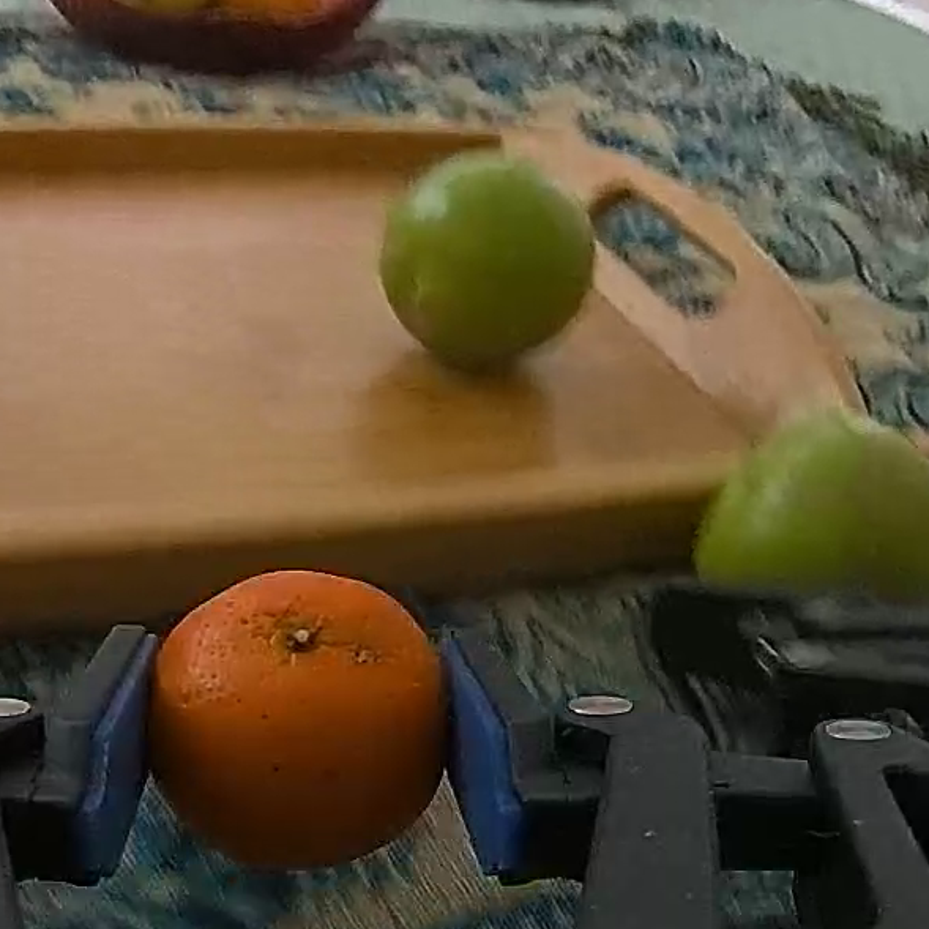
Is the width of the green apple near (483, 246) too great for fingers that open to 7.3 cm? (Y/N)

N

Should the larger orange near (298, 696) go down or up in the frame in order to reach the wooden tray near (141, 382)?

up

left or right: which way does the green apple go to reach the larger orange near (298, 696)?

left

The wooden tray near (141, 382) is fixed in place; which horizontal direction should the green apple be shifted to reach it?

left

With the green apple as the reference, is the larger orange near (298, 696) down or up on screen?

down

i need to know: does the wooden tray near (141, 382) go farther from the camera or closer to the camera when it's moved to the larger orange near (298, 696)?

closer

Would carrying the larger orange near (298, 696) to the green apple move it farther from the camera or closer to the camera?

farther

